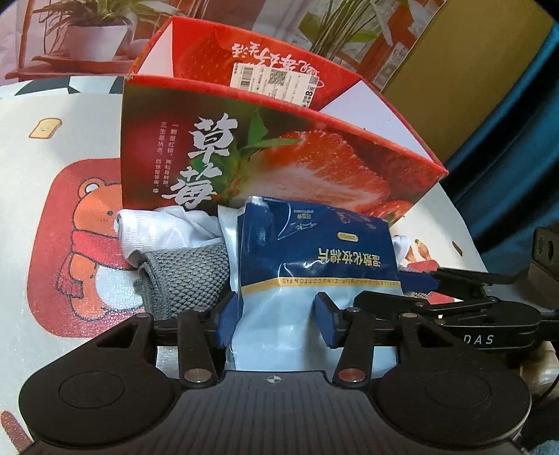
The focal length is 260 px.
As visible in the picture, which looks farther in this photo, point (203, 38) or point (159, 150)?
point (203, 38)

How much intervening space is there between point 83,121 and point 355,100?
0.368 m

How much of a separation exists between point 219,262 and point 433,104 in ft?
2.329

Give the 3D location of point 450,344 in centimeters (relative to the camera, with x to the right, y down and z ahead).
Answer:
(5.7, 3.5, 6.6)

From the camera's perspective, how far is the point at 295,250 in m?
0.154

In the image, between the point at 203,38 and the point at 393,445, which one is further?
the point at 203,38

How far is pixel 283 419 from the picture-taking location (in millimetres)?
46

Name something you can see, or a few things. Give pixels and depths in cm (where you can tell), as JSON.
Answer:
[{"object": "white cloth", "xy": [164, 231], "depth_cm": 16.1}, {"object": "grey knit cloth", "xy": [189, 277], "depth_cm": 15.2}, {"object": "blue curtain", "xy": [517, 140]}, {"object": "red strawberry box", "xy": [266, 165], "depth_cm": 17.7}]

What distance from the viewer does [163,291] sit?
0.140 m

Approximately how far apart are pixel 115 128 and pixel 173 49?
0.120 metres

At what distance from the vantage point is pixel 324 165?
18.8 cm

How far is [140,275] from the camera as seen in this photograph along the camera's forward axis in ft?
0.550

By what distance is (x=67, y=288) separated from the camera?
0.462 feet

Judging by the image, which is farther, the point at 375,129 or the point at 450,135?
the point at 450,135

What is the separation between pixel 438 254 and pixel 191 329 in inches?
15.87

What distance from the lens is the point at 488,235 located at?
0.448 m

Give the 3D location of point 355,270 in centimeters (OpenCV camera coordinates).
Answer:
(5.0, 2.2, 15.7)

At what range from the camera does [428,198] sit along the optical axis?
463mm
